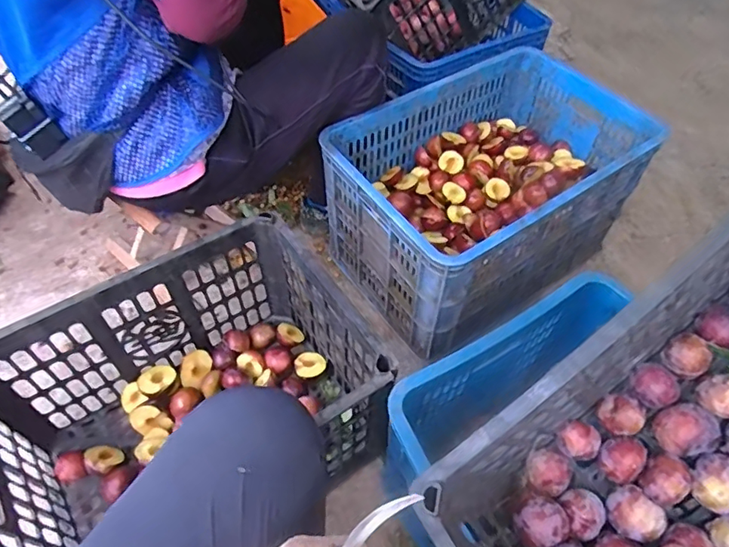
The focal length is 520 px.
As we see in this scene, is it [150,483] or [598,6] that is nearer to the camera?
[150,483]

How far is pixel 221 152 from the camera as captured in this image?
77.9 cm

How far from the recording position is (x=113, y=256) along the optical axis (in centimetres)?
113.1

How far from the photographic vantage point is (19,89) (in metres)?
0.744

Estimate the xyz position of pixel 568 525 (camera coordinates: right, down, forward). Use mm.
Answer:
(229, 282, 582)

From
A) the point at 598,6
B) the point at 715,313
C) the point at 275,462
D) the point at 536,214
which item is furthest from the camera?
the point at 598,6

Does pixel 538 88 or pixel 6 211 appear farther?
pixel 6 211

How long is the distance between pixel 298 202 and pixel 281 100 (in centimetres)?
43.6

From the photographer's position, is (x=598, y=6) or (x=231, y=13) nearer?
(x=231, y=13)

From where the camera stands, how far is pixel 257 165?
840 millimetres

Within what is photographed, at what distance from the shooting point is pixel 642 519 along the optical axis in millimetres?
579

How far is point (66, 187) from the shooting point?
0.823 metres

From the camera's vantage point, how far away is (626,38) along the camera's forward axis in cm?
171.0

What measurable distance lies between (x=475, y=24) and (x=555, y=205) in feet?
2.092

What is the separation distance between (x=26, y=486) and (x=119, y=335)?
0.230 meters

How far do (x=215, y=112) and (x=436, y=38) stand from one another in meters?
0.648

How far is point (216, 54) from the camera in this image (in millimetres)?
789

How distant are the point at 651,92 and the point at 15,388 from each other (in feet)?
5.637

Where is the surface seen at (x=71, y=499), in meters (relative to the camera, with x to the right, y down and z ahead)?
(-0.446, 0.342, 0.789)

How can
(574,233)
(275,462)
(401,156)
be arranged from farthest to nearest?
(401,156) → (574,233) → (275,462)

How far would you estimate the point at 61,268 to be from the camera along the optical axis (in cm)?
109.6

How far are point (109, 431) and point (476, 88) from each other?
0.944 m

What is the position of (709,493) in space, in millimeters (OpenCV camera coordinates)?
(371, 237, 559)
